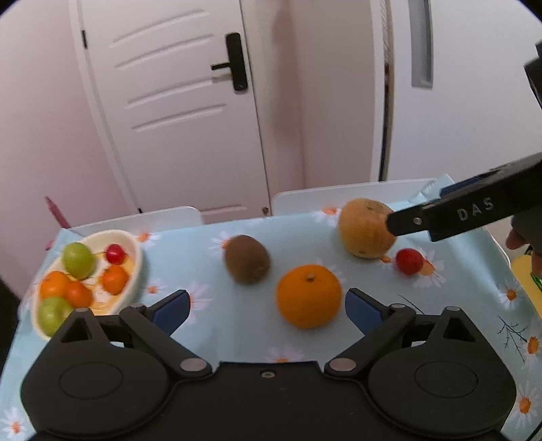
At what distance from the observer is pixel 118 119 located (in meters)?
0.994

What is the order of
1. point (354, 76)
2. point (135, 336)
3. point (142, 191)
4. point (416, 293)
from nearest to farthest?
point (135, 336), point (416, 293), point (354, 76), point (142, 191)

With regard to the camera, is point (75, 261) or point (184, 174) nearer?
point (75, 261)

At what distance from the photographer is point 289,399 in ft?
0.162

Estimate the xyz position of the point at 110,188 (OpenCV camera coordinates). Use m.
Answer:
(-0.843, -0.246, 1.146)

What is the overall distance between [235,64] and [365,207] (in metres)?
0.963

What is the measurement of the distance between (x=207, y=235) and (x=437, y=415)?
34.0 centimetres

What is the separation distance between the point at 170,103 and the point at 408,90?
102.8cm

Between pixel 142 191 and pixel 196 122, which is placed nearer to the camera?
pixel 196 122

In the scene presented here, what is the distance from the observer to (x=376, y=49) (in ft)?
0.885

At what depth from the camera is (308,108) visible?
0.857 m

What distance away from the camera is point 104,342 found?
63 mm

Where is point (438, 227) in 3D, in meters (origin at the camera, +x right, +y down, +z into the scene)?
(0.100, -0.004, 0.124)

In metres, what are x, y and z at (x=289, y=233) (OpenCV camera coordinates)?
(0.028, -0.002, 0.334)

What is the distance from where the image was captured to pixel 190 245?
0.338 m

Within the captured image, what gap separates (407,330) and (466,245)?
0.911ft

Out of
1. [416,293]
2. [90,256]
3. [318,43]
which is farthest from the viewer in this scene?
[318,43]

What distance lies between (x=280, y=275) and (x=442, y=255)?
8.26 inches

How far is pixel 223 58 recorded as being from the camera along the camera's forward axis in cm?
87.9

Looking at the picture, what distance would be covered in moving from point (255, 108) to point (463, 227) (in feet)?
3.611

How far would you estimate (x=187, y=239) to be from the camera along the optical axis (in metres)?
0.348

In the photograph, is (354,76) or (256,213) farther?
(256,213)

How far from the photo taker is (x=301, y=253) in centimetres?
30.5
